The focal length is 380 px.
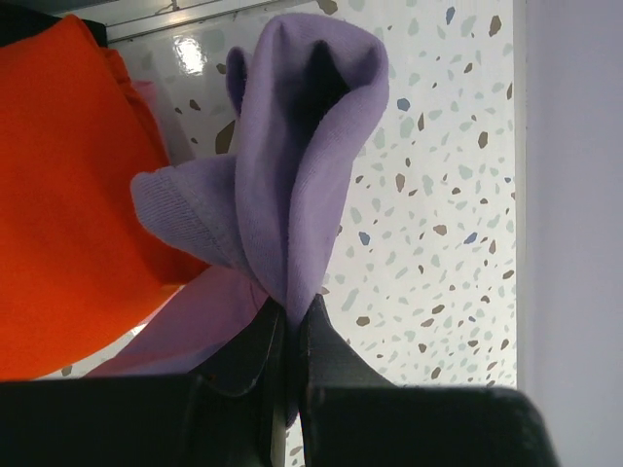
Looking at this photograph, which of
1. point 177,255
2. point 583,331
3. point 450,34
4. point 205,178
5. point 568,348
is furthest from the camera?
point 568,348

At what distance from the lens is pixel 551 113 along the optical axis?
0.429m

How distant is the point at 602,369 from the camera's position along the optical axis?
0.494 m

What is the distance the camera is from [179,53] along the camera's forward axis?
298 mm

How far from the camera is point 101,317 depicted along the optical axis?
0.860 feet

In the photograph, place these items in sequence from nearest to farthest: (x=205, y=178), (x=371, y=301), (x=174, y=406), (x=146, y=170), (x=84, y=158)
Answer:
(x=174, y=406), (x=205, y=178), (x=84, y=158), (x=146, y=170), (x=371, y=301)

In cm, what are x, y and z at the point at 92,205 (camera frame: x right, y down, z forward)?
(-13.9, -1.9, 23.2)

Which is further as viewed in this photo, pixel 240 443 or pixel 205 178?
pixel 205 178

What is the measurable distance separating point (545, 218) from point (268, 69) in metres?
0.484

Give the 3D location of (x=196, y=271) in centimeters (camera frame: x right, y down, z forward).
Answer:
(-9.0, 2.6, 28.1)

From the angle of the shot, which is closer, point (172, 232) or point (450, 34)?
point (172, 232)

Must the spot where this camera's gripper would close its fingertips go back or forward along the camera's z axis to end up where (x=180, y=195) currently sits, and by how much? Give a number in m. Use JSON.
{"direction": "back", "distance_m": 0.026}

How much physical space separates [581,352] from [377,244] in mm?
342

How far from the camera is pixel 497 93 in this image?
16.49 inches

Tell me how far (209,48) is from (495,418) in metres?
0.336

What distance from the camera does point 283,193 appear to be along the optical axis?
0.126 metres

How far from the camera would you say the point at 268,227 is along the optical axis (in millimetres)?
122

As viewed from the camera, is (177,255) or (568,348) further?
(568,348)

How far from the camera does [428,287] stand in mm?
484

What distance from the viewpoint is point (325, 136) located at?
12.0 centimetres

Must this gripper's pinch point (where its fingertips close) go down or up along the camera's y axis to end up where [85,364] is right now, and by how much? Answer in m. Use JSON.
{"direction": "down", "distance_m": 0.097}

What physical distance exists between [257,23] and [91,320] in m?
0.261

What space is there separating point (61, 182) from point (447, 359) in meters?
0.516

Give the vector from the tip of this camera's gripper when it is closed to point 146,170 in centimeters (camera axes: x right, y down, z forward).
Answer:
(-10.6, -6.8, 10.4)

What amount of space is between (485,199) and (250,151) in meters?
0.416

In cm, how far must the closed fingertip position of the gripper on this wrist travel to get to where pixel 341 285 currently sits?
28.9

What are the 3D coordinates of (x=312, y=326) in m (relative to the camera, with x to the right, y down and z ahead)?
(-0.001, 0.024, 0.104)
